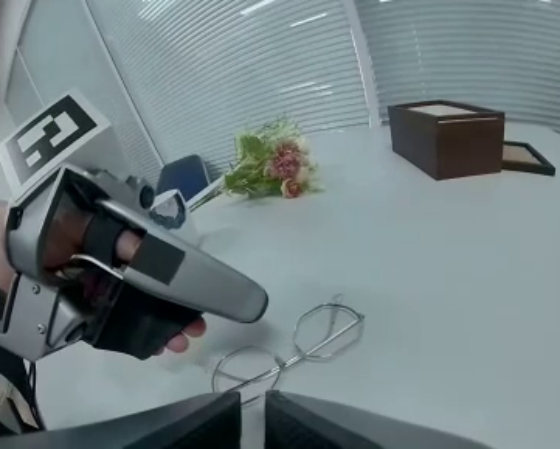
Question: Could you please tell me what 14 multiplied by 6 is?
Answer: 14 multiplied by 6 is 84.

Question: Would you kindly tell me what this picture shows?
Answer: It shows a hand with a grey gripper device above a white table that holds round glasses, a bunch of flowers and a dark brown box, with window blinds behind.

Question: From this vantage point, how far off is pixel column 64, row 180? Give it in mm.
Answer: 89 mm

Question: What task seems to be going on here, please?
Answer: Picking up or placing eyeglasses

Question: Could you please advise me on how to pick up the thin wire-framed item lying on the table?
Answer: Grip it gently by the middle of its frame, and avoid squeezing or touching the round parts.

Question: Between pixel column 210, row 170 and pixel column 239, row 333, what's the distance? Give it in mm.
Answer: 1098 mm

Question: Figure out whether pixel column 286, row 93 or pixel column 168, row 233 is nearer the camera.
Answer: Pixel column 168, row 233

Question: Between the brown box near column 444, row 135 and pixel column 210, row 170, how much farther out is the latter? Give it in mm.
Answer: 860 mm

